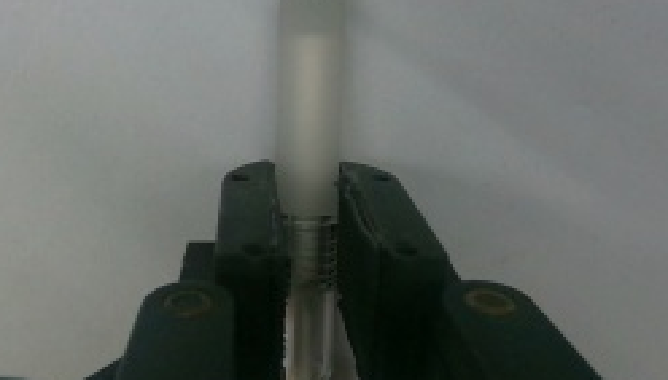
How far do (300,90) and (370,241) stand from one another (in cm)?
2.8

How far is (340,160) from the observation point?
103mm

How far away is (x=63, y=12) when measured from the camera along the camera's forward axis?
11.1 cm

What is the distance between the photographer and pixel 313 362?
0.306ft

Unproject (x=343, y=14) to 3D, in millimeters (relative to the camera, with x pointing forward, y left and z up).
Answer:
(100, -1, 30)

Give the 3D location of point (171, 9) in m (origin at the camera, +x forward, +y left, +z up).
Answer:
(0.111, 0.032, 0.035)

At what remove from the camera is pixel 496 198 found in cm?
11.6

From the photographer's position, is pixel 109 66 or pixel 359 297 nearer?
pixel 359 297

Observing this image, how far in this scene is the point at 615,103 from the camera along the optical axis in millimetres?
113

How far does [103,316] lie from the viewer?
0.389ft

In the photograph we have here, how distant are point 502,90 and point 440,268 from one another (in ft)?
0.169

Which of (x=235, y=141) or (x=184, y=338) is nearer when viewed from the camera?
(x=184, y=338)

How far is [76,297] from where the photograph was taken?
0.388 ft

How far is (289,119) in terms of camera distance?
3.67 inches

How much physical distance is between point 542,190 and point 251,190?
5.8cm

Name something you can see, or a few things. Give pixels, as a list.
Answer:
- clear-barrelled white pen (311,82)

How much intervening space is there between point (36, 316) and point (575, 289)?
0.109 m
